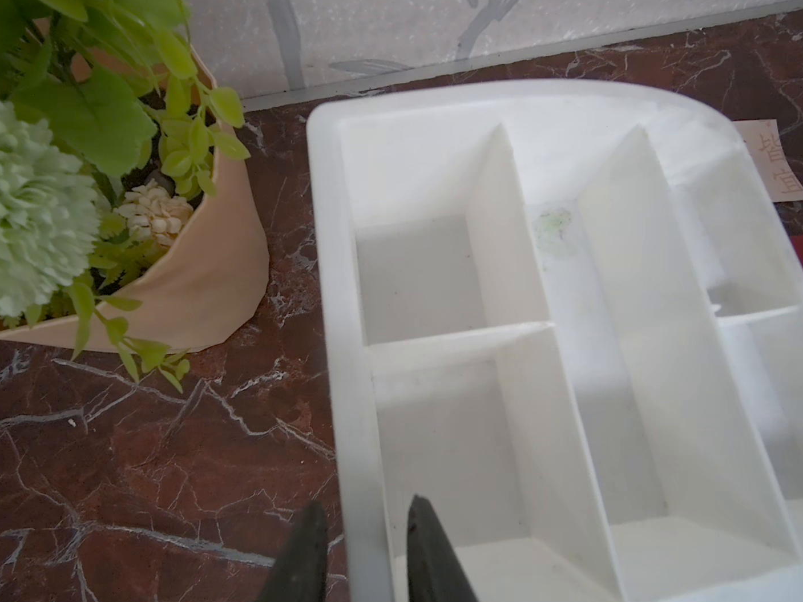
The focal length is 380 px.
> What forward advance puts the fingertips level with the white organiser @ <590, 376>?
A. 5.9 centimetres
B. 4.0 centimetres
A.
> What forward advance puts the fingertips level with the potted plant @ <39, 202>?
A. 15.7 centimetres
B. 8.7 centimetres
C. 4.8 centimetres
D. 2.6 centimetres
C.
> What forward advance puts the fingertips level with the flower pot @ <202, 288>?
A. 15.8 centimetres
B. 9.1 centimetres
C. 5.2 centimetres
D. 27.5 centimetres
A.
